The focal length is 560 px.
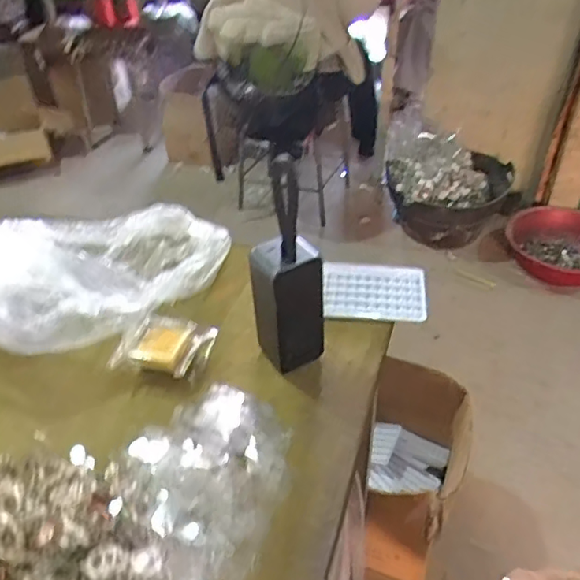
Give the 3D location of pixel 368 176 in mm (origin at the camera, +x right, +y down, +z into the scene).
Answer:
(301, -437, 2155)

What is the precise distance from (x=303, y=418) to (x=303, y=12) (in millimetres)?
1299

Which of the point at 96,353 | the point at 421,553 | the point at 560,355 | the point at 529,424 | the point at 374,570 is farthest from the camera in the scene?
the point at 560,355

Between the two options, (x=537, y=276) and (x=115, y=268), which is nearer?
(x=115, y=268)

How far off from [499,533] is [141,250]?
0.936m

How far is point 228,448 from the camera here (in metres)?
0.488

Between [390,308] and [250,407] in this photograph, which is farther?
[390,308]

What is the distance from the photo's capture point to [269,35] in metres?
1.516

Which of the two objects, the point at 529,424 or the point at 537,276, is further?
the point at 537,276

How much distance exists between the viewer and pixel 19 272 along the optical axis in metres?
0.534

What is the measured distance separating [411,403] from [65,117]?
1.921 metres

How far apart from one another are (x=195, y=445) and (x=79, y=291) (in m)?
0.190

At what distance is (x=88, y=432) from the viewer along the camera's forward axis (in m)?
0.524

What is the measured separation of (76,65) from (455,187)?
1.542 meters

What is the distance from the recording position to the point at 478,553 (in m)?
1.107

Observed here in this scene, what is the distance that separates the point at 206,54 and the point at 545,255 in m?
1.238

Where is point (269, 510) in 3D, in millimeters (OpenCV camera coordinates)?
(-16, 176, 448)

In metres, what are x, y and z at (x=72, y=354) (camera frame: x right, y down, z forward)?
(-0.225, 0.066, 0.579)

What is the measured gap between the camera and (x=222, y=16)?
155.5 cm

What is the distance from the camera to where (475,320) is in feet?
5.269

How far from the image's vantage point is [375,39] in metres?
2.091

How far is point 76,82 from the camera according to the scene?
2320mm

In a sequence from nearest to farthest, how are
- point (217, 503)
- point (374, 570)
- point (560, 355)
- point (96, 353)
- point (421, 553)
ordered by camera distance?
point (217, 503)
point (96, 353)
point (421, 553)
point (374, 570)
point (560, 355)
